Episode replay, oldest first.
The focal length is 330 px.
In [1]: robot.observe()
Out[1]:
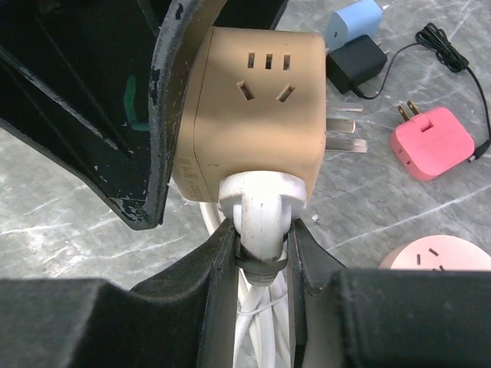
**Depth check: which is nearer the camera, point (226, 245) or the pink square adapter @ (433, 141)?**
point (226, 245)

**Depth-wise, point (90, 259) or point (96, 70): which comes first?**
point (96, 70)

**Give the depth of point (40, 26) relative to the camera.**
~89 millimetres

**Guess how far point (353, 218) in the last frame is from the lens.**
~275 millimetres

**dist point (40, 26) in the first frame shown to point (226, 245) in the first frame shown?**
~78 millimetres

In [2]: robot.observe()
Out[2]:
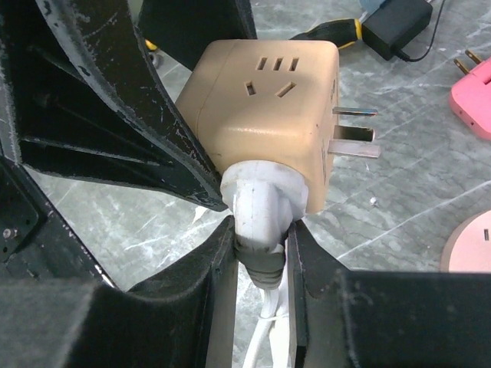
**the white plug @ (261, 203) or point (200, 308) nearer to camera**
point (200, 308)

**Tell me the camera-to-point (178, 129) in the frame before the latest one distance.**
~106 millimetres

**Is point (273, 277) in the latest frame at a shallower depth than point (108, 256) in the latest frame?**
yep

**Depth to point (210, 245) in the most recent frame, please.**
~108 millimetres

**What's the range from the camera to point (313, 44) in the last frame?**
~129 millimetres

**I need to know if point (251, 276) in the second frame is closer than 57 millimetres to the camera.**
nope

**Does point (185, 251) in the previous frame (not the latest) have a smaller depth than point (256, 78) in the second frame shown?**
nope

